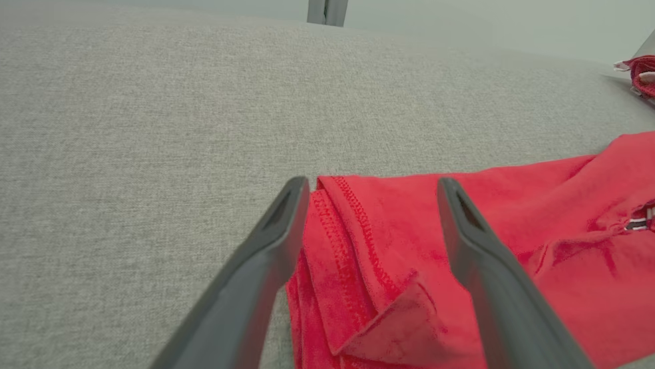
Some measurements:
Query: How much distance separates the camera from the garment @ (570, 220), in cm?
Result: 19.6 cm
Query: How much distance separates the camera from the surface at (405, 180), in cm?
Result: 19.1 cm
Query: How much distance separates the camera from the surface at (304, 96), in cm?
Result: 24.7 cm
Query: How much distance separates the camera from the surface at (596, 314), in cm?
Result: 16.3 cm
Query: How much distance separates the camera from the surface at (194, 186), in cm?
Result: 18.2 cm
